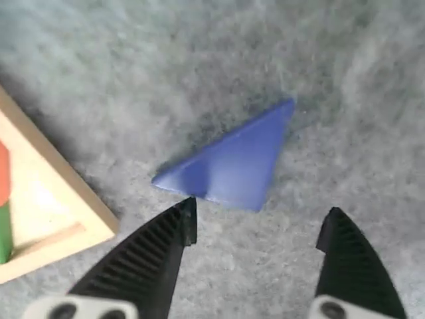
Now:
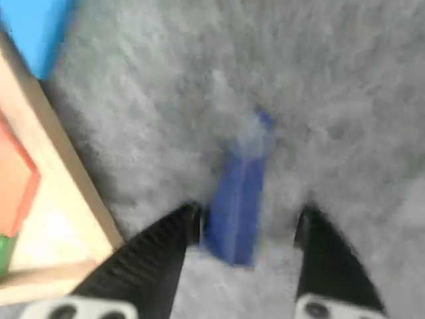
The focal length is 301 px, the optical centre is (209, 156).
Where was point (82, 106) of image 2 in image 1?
[22, 75]
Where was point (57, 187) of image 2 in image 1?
[19, 153]
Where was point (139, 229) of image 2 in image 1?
[114, 188]
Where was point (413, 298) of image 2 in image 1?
[411, 212]
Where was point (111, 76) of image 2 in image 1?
[34, 40]
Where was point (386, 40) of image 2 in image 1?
out of view
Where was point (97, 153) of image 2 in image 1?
[51, 119]
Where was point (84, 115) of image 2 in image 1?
[26, 84]
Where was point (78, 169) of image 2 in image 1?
[34, 135]
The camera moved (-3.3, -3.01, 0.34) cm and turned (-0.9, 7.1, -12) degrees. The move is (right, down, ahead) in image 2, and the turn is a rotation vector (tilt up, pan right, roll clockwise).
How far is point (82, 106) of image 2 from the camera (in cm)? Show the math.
In image 1: (22, 75)
Lens distortion: small
With the camera's turn undone = (22, 75) rotated by (0.9, -7.1, 12) degrees = (-11, 18)
Parallax in x = -11 − 82 = -93 px
Pixels from centre = -11 − 209 = -220 px
Depth = (focal length × move right − pixels from centre × move ahead) ÷ parallax = (301 × (-3.3) − (-220) × 0.34) ÷ (-93) = (-993.3 − (-74.8)) ÷ (-93) = -918.5 ÷ (-93) = 9.9 cm
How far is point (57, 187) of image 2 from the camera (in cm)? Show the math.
In image 1: (19, 153)
Lens distortion: small
With the camera's turn undone = (19, 153) rotated by (0.9, -7.1, 12) degrees = (-32, 100)
Parallax in x = -32 − 57 = -89 px
Pixels from centre = -32 − 209 = -241 px
Depth = (focal length × move right − pixels from centre × move ahead) ÷ parallax = (301 × (-3.3) − (-241) × 0.34) ÷ (-89) = (-993.3 − (-81.94)) ÷ (-89) = -911.36 ÷ (-89) = 10.2 cm
